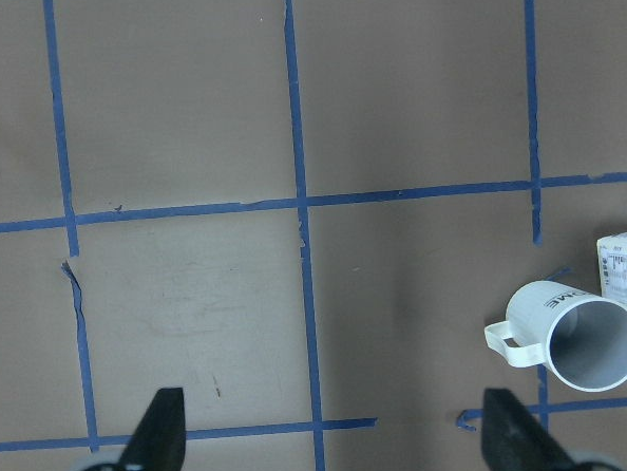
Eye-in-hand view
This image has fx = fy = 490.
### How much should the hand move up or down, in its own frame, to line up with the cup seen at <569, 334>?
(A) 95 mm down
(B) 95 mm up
(A) 95 mm down

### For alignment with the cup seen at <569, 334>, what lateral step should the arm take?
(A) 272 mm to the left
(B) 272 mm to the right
(B) 272 mm to the right

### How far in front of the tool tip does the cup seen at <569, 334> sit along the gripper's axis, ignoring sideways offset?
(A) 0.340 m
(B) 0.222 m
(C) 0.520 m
(A) 0.340 m

